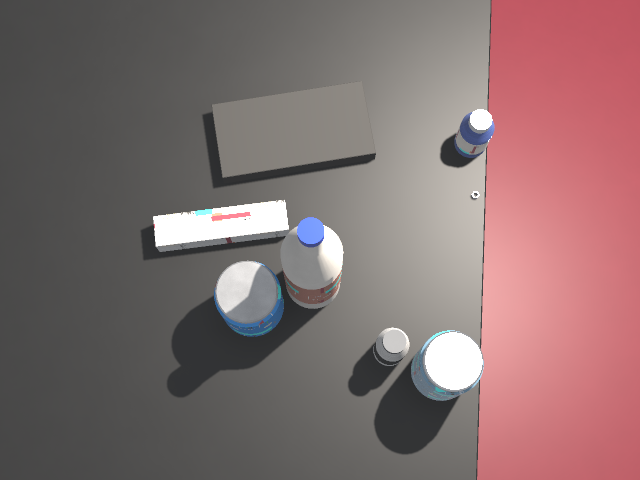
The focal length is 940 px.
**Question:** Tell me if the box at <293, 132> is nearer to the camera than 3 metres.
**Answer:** Yes

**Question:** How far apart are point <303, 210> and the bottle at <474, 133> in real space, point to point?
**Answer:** Approx. 0.26 metres

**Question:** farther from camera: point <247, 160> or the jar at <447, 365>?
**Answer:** Point <247, 160>

